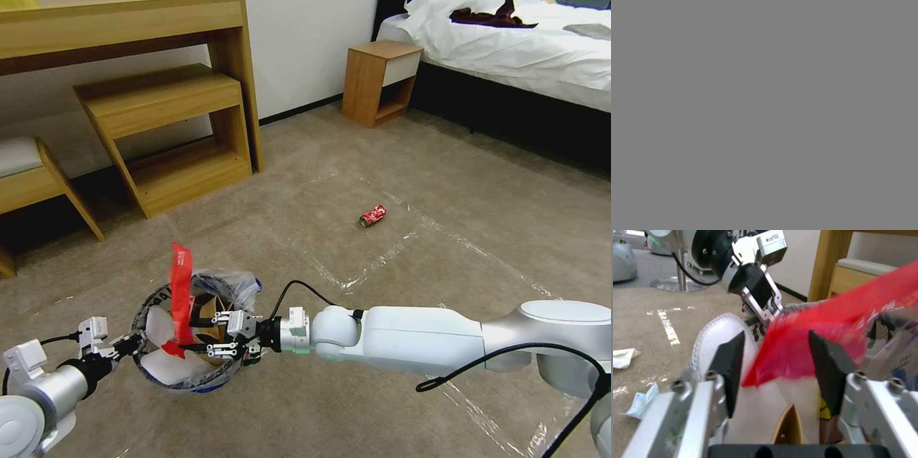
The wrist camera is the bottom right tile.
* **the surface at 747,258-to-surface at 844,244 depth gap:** 983 millimeters.
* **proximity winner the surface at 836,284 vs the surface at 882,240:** The surface at 836,284.
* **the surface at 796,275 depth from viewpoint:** 1833 millimeters.
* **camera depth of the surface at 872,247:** 1215 millimeters.
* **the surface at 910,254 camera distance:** 1067 millimeters.
